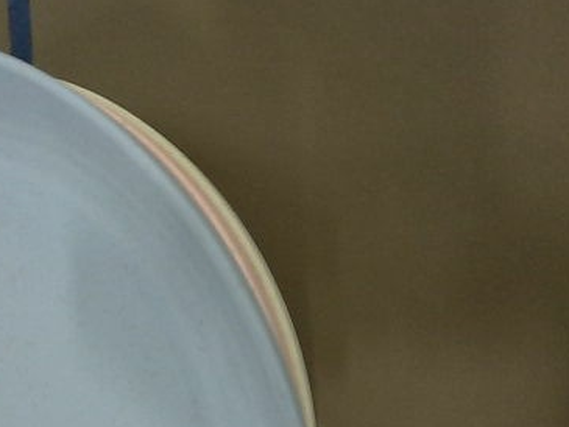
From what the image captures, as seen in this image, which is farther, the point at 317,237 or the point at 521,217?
the point at 317,237

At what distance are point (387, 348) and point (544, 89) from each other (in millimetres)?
85

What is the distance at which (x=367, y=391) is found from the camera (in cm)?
21.7

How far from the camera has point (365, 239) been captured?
213 mm

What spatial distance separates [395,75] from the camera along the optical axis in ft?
0.673

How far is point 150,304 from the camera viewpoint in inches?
7.84

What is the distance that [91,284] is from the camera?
202 mm

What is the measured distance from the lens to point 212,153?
8.97 inches

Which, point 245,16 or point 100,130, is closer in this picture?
point 100,130

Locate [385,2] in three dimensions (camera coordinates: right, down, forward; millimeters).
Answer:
(29, -60, 204)

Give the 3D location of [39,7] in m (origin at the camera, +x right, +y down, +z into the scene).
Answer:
(-0.087, -0.073, 0.248)

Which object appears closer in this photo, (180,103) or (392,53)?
(392,53)

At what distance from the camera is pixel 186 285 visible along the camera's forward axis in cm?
19.3

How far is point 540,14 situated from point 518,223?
56 mm

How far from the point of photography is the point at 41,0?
0.247 m

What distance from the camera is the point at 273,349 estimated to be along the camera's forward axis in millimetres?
180

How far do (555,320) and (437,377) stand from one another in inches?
1.43

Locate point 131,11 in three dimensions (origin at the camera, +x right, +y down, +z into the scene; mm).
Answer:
(-51, -67, 234)

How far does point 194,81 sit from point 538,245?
11.4 cm

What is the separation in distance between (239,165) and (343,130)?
3.5cm

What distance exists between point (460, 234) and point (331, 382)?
6.0cm
